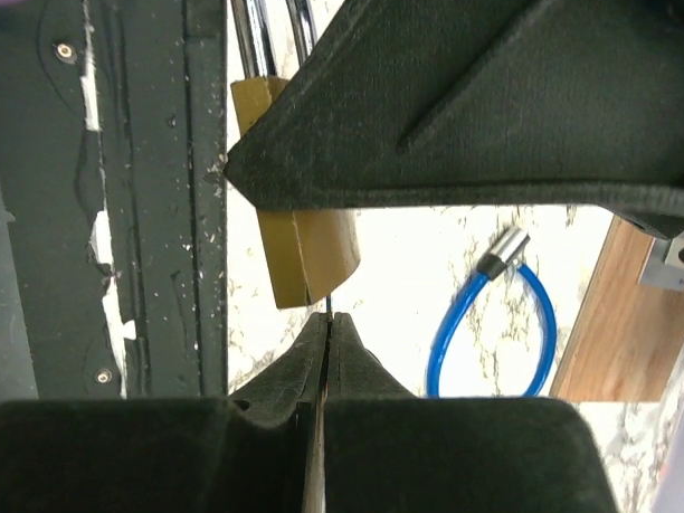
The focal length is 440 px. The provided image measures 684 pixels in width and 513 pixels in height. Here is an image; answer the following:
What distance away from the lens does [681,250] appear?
0.52m

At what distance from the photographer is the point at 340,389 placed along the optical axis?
0.08 m

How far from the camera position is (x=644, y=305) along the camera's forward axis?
56.3 cm

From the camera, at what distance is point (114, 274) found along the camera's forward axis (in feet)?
1.12

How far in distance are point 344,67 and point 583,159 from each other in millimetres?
44

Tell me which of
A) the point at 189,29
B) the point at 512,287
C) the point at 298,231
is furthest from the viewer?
the point at 512,287

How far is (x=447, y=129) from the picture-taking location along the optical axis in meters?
0.08

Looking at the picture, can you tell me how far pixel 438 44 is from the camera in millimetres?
74

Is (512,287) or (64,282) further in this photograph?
(512,287)

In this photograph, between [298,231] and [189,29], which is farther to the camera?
[189,29]

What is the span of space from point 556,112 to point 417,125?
23 millimetres

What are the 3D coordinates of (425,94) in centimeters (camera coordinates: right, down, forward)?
(1.5, -2.8, 7.7)

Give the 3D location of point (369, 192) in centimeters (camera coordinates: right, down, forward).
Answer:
(0.5, -1.2, 8.3)

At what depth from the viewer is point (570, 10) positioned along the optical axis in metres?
0.07

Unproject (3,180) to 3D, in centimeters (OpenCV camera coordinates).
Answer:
(-23.1, -5.2, 30.1)

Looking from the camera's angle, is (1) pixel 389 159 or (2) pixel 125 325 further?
(2) pixel 125 325

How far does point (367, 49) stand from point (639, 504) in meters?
0.94

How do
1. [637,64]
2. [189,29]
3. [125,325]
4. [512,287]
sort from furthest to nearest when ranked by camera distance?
1. [512,287]
2. [125,325]
3. [189,29]
4. [637,64]

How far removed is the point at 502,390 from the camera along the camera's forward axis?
1.737 feet

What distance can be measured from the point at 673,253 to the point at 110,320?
24.59 inches

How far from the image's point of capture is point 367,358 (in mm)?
99

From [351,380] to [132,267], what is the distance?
310 millimetres

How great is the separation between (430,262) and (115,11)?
330 millimetres
